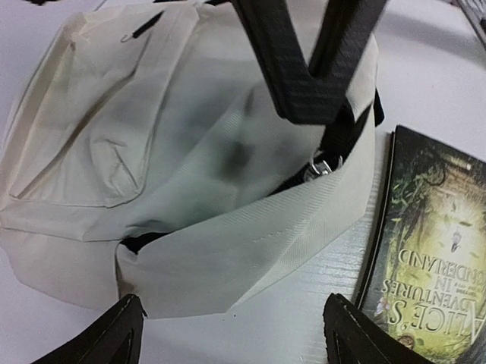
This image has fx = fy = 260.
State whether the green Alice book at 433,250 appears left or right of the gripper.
Easy: right.
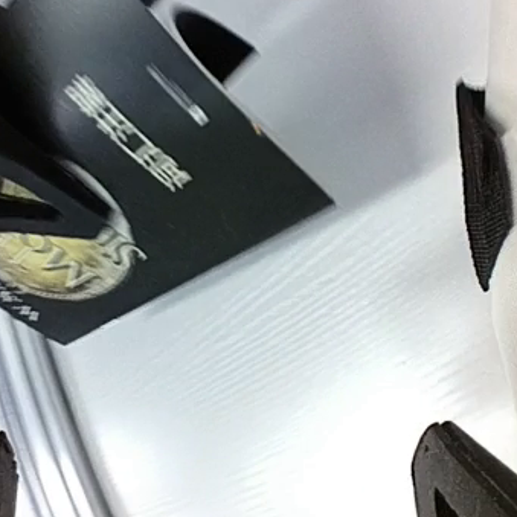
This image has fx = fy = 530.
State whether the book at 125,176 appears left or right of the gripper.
Easy: left.
